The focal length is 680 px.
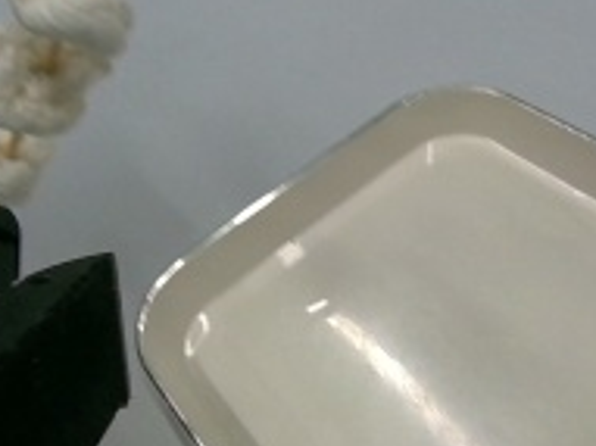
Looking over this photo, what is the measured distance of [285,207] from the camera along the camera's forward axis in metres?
0.234

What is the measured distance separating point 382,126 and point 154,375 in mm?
115

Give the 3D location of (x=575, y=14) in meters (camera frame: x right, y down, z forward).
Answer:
(0.120, -0.090, 0.282)

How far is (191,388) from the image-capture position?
209 millimetres

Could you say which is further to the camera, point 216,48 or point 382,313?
point 216,48

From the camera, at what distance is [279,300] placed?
8.75 inches

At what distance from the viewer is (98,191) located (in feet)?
0.956

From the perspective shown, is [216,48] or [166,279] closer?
[166,279]

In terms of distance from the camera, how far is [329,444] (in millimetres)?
184

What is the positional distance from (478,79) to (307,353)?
0.451 ft

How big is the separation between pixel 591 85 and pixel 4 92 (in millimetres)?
204

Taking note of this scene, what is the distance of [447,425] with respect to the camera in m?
0.177

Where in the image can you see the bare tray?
[329,154]

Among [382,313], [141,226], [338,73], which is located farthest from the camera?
[338,73]

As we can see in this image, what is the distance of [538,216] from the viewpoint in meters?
0.213

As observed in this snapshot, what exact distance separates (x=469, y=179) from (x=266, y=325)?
86 mm

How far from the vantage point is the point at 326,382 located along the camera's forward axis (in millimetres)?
197

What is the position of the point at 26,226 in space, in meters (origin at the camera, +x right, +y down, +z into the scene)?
(-0.110, 0.001, 0.289)
